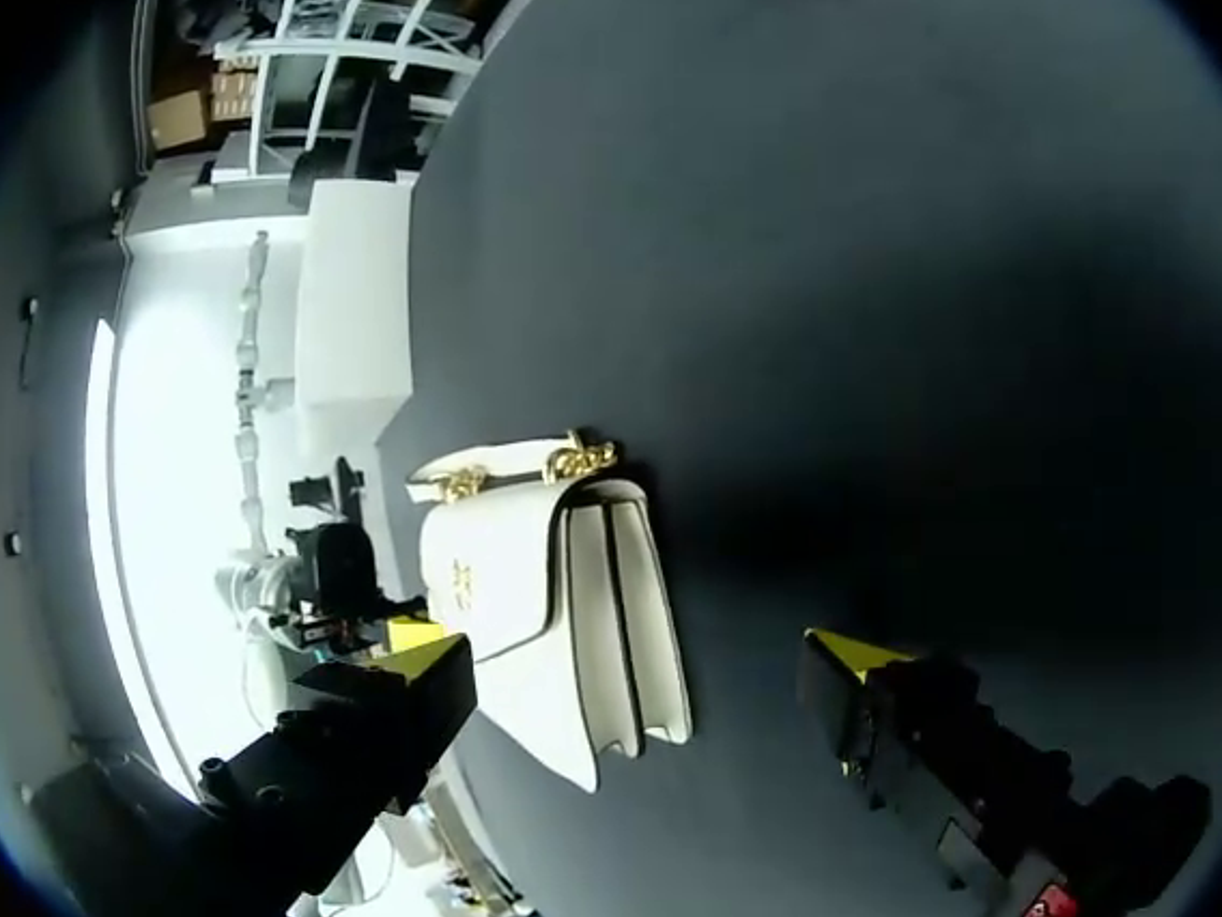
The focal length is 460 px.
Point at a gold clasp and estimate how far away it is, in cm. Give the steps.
Position in the image: (571, 463)
Edges: (546, 460), (616, 448)
Span in the image = sqrt((616 - 546)^2 + (460 - 448)^2) = 71 px
Real span: about 3.1 cm
Depth = focal length * real span / span in the image = 460 * 3.1 / 71 = 20.1 cm
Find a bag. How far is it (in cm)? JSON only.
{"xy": [536, 543], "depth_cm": 16.9}
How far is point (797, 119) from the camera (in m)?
0.118
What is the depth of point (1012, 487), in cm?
8.9
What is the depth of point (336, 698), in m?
0.062
